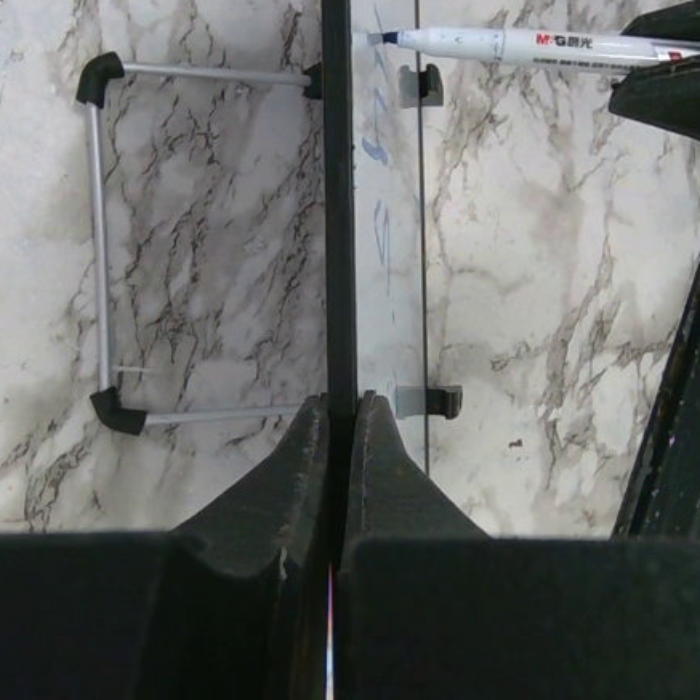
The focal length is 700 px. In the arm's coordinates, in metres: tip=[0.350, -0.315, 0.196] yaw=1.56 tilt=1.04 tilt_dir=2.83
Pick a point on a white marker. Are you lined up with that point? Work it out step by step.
White marker: at (513, 47)
Where the gripper would land if lowered straight down: (184, 403)
Error right in the image ~ 0.053 m
Error up in the image ~ 0.098 m
Image right, in the arm's axes = (cos(yaw), sin(yaw)) = (cos(1.56), sin(1.56)) = (0.011, 1.000)
Image up, in the arm's axes = (-sin(yaw), cos(yaw)) = (-1.000, 0.011)
Move = error right * image right + error up * image up = 0.053 * (0.011, 1.000) + 0.098 * (-1.000, 0.011) = (-0.097, 0.054) m
New position = tip + move = (0.350, -0.315) + (-0.097, 0.054) = (0.253, -0.261) m
Length of the move = sqrt((-0.097)**2 + 0.054**2) = 0.111 m
Lined up (within 0.02 m)? 0.111 >= 0.02, so no
